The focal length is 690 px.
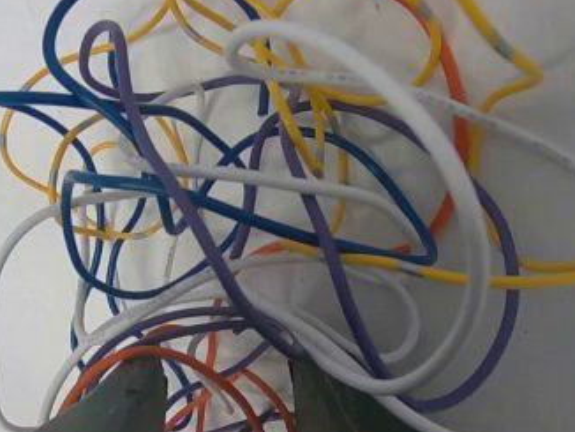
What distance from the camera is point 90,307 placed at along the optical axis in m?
0.203

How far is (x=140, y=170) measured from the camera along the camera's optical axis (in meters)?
0.164

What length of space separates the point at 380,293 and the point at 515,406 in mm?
37

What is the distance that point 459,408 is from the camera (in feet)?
0.414

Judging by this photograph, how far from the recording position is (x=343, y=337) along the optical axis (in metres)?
0.143

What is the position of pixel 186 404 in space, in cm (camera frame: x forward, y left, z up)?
(17.0, 2.6, -4.8)

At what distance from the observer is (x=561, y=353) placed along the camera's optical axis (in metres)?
0.111

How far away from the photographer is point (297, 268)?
0.510ft

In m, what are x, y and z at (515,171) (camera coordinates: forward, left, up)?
(0.110, -0.035, 0.007)

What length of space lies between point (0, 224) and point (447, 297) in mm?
155

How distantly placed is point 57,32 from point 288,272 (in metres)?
0.079

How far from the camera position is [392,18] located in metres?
0.117

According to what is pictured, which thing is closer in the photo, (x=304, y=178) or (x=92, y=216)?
(x=304, y=178)

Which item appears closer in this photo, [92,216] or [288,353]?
[288,353]

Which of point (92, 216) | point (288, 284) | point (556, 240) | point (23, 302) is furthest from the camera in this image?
point (23, 302)

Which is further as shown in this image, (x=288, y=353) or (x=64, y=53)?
(x=64, y=53)

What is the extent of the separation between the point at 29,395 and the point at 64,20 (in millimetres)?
143

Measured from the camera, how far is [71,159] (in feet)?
0.628

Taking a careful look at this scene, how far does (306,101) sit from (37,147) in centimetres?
9.3

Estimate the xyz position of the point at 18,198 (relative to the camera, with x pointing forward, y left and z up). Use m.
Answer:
(0.212, 0.085, 0.006)

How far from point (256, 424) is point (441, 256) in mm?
55

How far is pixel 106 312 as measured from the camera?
0.645 feet

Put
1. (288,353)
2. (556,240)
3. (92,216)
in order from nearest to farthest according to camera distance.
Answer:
(556,240) < (288,353) < (92,216)
